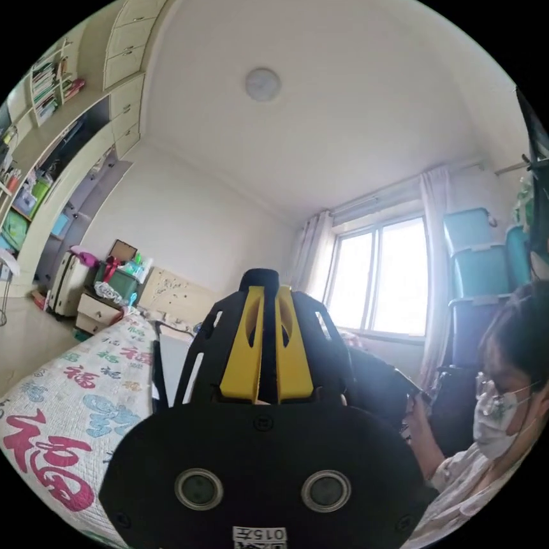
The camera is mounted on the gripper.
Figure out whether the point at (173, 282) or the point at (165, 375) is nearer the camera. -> The point at (165, 375).
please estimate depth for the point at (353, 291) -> Approximately 9.7 feet.
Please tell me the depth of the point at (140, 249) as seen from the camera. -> Approximately 8.5 feet.
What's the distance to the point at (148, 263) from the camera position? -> Approximately 8.6 feet.
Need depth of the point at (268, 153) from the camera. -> Approximately 9.6 feet.
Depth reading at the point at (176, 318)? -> Approximately 8.5 feet.
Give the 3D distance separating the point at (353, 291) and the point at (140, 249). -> Approximately 12.4 feet.
